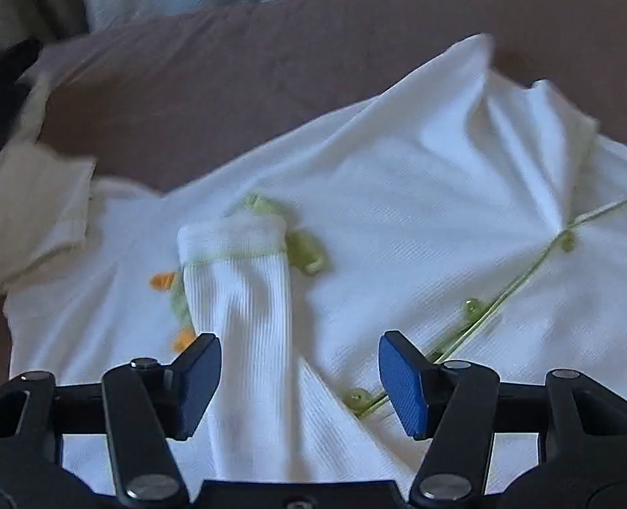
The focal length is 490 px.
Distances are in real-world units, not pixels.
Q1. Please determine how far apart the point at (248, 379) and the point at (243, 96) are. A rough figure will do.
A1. ~34cm

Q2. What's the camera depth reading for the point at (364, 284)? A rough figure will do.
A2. ~39cm

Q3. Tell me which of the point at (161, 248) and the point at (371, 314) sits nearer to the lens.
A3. The point at (371, 314)

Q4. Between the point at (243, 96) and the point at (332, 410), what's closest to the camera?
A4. The point at (332, 410)

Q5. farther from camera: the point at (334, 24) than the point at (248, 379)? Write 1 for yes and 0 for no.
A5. 1

